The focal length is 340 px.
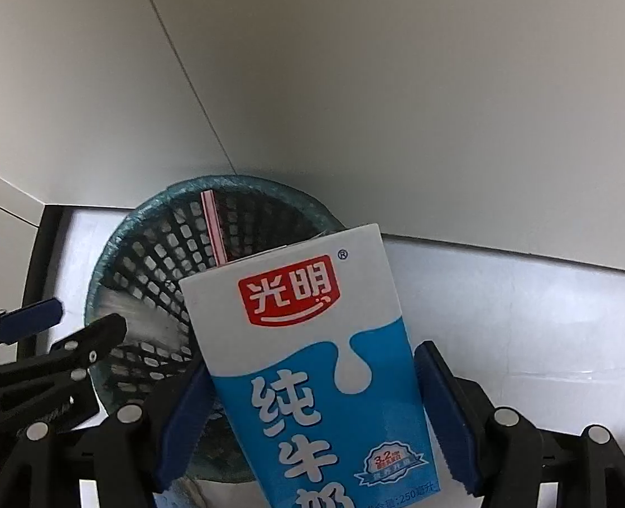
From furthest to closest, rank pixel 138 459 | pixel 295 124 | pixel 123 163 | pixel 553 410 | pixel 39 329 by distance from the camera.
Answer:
pixel 553 410
pixel 123 163
pixel 295 124
pixel 39 329
pixel 138 459

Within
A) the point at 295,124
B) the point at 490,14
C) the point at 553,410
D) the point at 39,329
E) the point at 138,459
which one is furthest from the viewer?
the point at 553,410

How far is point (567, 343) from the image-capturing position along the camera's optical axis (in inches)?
18.06

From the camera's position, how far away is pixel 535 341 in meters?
0.47

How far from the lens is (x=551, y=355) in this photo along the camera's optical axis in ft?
1.50

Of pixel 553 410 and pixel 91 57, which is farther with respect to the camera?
pixel 553 410

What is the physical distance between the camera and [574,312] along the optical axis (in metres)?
0.47

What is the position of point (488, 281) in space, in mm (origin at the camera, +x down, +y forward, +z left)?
(42, 493, -277)

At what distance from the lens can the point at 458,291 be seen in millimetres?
492

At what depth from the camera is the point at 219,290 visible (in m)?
0.10

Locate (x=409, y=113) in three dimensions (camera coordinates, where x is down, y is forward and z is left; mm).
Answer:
(-89, 197, -60)

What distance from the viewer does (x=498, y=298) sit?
48.6cm

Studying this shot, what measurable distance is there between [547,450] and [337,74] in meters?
0.19

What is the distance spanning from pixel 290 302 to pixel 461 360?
1.513ft

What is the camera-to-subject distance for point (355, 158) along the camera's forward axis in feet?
0.86

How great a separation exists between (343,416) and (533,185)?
25.3 cm

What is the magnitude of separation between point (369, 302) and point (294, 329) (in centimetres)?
2.3

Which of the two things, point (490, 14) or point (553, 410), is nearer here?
point (490, 14)

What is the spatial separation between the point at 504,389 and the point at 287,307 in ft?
1.68

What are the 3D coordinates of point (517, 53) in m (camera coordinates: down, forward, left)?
(-0.100, 0.126, -0.100)

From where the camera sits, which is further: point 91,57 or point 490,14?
point 91,57

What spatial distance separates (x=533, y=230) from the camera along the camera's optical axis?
33.2 cm

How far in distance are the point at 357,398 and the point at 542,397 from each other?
540 millimetres
